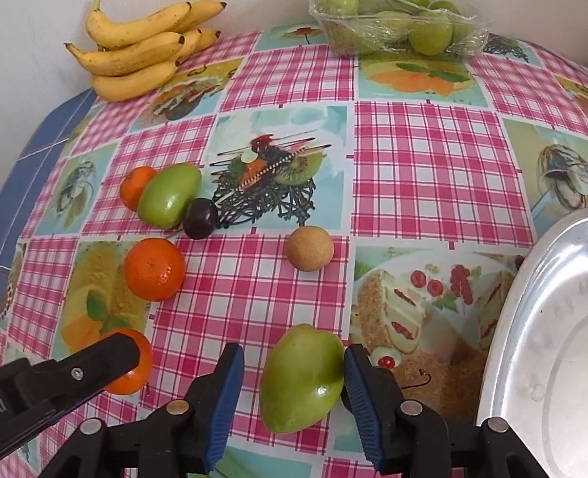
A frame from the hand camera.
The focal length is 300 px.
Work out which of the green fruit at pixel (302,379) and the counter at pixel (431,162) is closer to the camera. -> the green fruit
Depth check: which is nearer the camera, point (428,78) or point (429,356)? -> point (429,356)
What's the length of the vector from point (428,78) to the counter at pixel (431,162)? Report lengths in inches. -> roughly 4.3 inches
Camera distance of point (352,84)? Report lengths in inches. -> roughly 9.5 inches
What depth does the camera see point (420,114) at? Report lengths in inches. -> roughly 8.3 inches
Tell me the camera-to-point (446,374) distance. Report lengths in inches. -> roughly 5.1 inches
